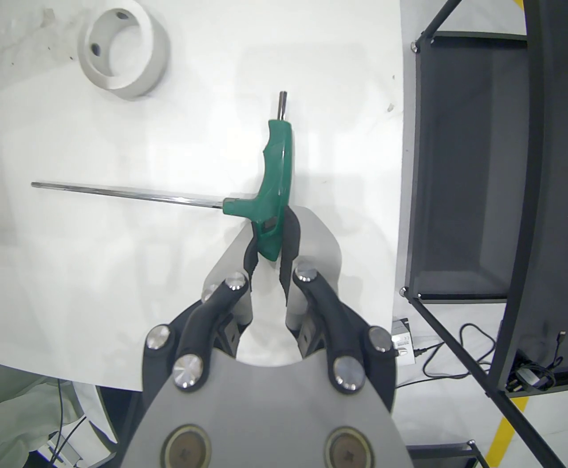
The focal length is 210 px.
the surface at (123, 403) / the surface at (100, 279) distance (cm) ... 60.9
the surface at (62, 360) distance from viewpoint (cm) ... 18.3
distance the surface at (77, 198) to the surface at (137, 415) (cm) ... 62.4
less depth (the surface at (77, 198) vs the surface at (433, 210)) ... surface at (77, 198)
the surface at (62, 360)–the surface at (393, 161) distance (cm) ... 32.2
